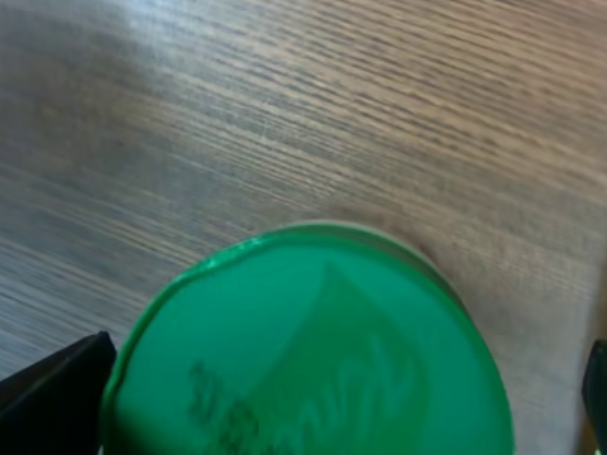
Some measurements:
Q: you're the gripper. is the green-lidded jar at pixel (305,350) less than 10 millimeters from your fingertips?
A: No.
